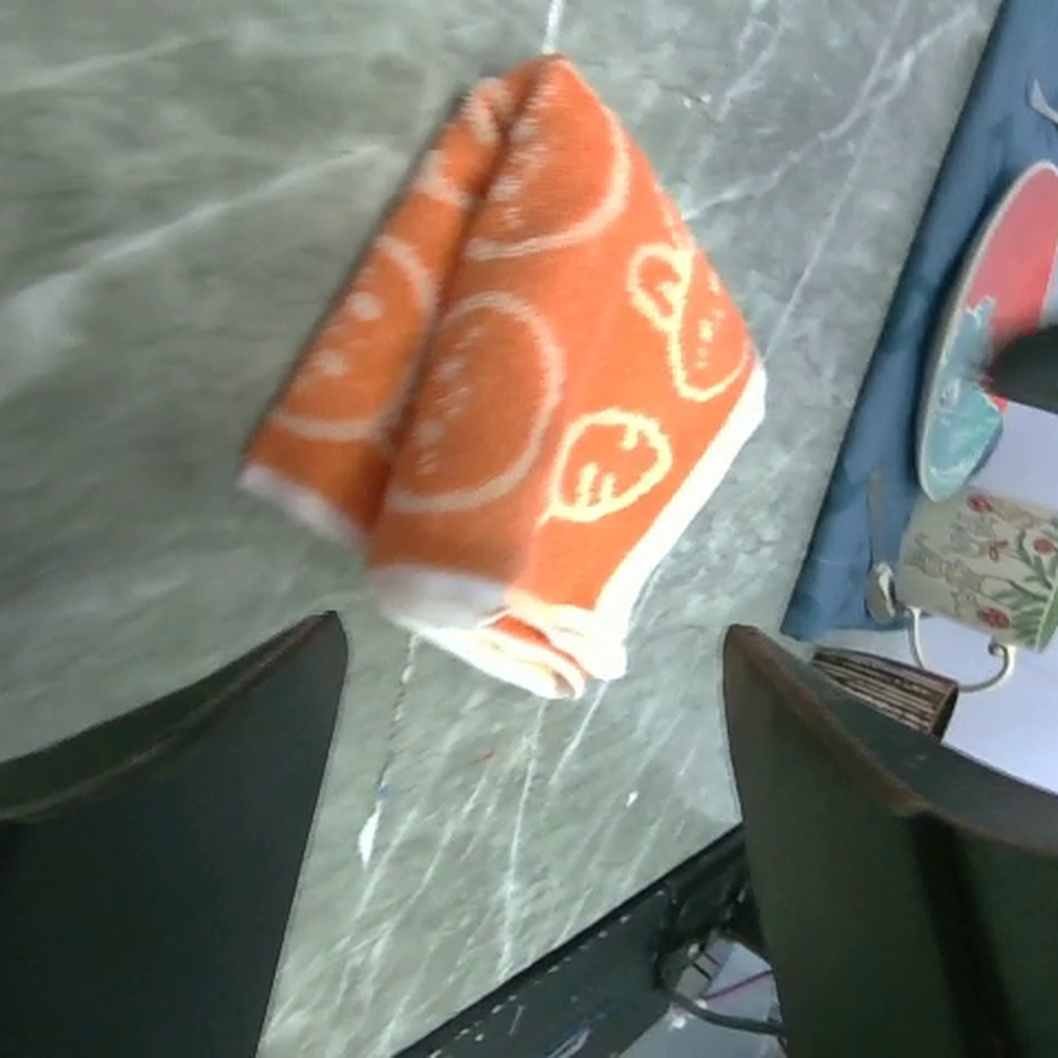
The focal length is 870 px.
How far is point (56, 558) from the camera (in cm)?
16.9
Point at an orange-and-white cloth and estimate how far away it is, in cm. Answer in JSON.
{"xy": [525, 395], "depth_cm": 18.1}
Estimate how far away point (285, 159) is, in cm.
17.7
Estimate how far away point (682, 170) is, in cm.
28.3
